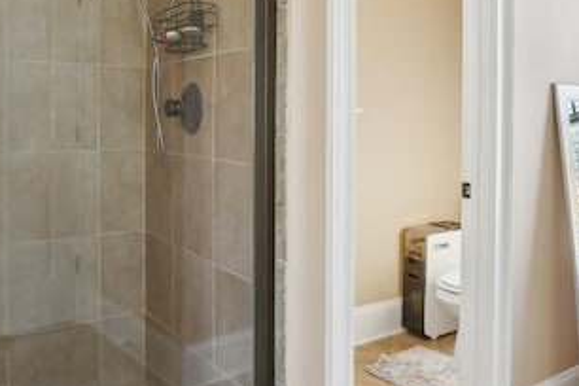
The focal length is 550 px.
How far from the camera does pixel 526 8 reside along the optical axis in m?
2.08

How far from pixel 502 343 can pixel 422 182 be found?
1472mm

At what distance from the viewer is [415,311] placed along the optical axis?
333 cm

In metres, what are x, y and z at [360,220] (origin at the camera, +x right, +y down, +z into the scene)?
(0.42, 0.15, 3.26)

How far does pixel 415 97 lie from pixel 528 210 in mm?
1372

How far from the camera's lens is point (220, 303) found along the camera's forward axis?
1897 millimetres

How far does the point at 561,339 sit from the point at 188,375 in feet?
5.18

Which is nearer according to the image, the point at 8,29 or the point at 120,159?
the point at 8,29

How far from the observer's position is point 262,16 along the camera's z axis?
1.62m

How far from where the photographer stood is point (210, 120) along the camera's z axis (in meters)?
1.85

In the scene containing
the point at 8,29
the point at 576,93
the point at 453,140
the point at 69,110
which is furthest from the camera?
the point at 453,140

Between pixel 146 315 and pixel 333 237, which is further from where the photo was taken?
pixel 146 315

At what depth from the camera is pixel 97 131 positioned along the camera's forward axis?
1.88 meters

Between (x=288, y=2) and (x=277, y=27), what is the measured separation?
0.09m

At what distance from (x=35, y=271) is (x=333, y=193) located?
1.00 m

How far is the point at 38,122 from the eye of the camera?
1.73 m

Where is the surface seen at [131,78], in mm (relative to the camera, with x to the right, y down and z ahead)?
(-545, -402, 1871)

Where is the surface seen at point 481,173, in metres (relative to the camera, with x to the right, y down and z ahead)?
(0.75, -0.08, 2.11)

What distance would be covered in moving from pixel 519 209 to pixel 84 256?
1669 millimetres

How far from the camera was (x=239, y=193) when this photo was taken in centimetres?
177

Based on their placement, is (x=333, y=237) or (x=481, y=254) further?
(x=481, y=254)

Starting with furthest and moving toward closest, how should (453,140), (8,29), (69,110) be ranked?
1. (453,140)
2. (69,110)
3. (8,29)

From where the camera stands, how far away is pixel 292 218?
1.63m
